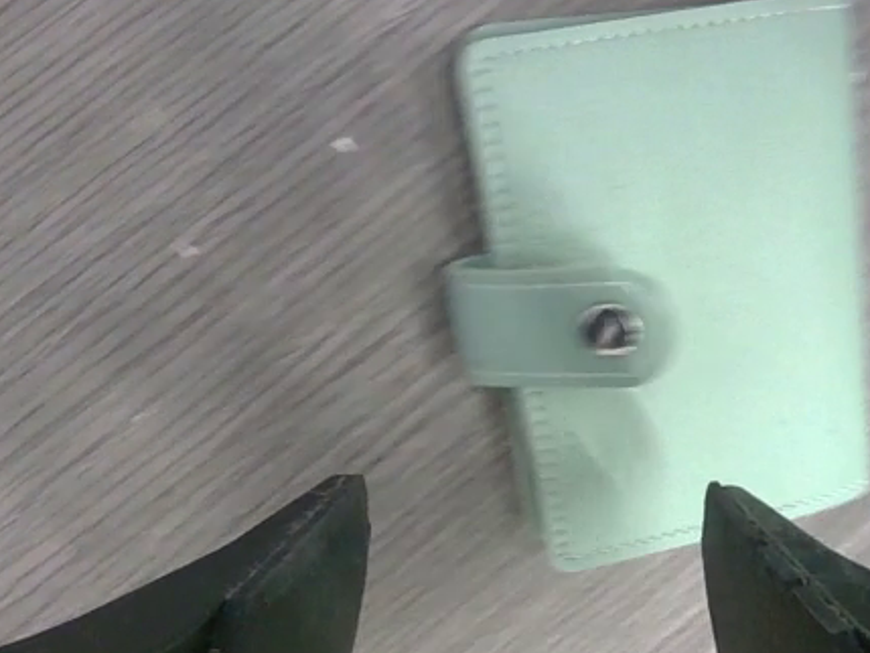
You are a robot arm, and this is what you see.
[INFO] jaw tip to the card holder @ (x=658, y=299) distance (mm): 47
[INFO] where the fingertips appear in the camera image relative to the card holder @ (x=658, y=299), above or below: below
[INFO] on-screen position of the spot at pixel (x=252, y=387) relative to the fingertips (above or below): above
